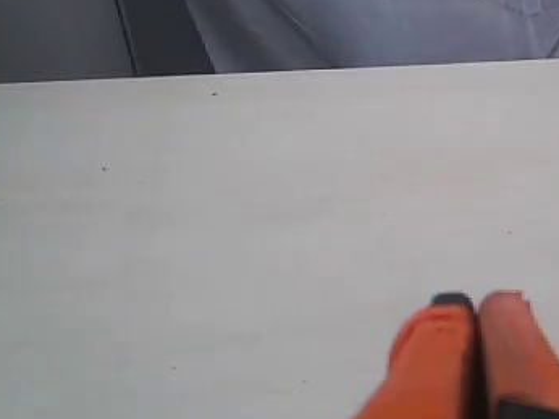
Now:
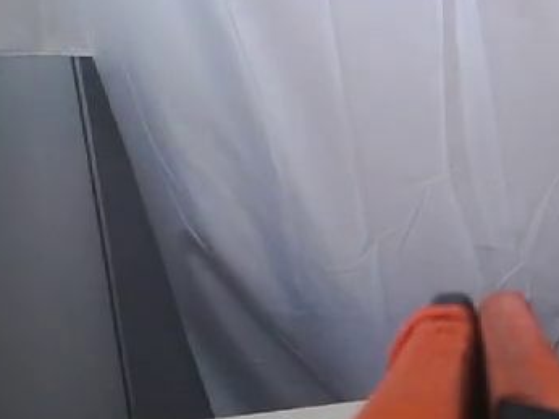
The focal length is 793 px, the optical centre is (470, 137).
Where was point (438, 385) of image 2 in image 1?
on the gripper
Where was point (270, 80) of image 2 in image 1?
out of view
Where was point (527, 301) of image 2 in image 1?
out of view
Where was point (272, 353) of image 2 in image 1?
[274, 24]
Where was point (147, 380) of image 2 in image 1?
[151, 46]
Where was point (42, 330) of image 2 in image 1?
out of view
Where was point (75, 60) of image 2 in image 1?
out of view
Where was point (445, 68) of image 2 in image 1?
out of view
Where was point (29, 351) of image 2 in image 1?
[26, 5]
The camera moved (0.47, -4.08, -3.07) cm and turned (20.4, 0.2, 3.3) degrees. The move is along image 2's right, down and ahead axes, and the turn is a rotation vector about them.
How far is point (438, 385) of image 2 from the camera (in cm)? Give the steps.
Match in image 1: it moves with the camera, so can't triangulate
Estimated depth: about 8.8 cm
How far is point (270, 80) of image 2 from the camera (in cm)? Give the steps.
Match in image 1: out of view, so can't triangulate
Estimated depth: about 80.8 cm
